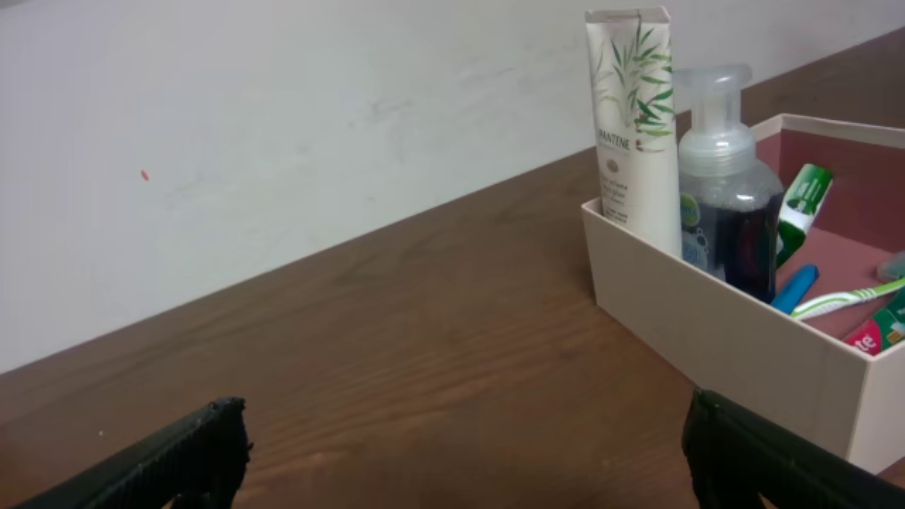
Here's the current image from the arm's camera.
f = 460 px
Looking at this frame, how far are the fingertips from the bottle? (Unit: centimetres) Answer in a sentence.
The gap from the gripper tips to the bottle is around 24.9 centimeters.
Check whether the end effector's approach axis comes within 5 centimeters of the tube.
no
How far forward is the tube, measured from the fingertips along where the gripper points? (Unit: centimetres) Answer in a sentence.
Only counting the approach direction, the tube is forward of the fingertip plane by 18.9 centimeters.
